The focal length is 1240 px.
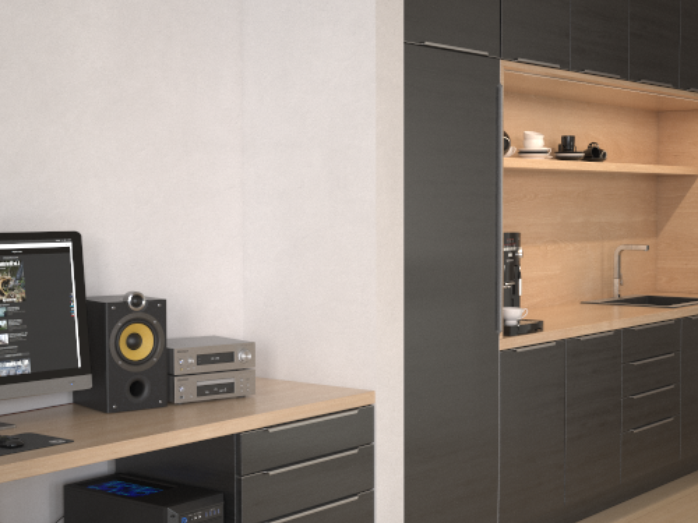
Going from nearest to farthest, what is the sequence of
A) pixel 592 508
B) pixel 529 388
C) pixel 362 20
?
1. pixel 362 20
2. pixel 529 388
3. pixel 592 508

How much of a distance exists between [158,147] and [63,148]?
0.38 meters

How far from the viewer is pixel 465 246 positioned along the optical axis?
14.6ft

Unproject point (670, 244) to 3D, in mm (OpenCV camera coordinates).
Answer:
(1826, -95, 6943)

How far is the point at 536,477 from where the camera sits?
4874mm

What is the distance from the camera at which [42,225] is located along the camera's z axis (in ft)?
12.3

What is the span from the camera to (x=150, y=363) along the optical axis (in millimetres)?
3726

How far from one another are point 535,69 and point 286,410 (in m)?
1.83

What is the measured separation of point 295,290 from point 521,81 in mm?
1578

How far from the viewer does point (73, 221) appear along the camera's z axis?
3.84m

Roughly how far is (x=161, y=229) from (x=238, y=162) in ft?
1.40

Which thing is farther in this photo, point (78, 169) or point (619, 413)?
point (619, 413)

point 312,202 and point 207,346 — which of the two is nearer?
point 207,346

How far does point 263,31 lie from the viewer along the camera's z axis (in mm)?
4308

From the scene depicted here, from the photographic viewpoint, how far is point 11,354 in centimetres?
348

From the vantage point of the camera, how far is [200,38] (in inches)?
166

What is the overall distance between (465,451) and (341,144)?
1.22 m

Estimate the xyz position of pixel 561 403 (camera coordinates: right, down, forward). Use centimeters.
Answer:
(87, 58, 501)

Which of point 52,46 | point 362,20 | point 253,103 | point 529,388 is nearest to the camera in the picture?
point 52,46

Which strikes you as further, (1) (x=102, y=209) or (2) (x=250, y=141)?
(2) (x=250, y=141)

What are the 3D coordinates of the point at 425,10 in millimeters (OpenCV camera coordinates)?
(260, -855, 4203)

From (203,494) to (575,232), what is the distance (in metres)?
3.21

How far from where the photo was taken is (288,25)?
13.9 ft
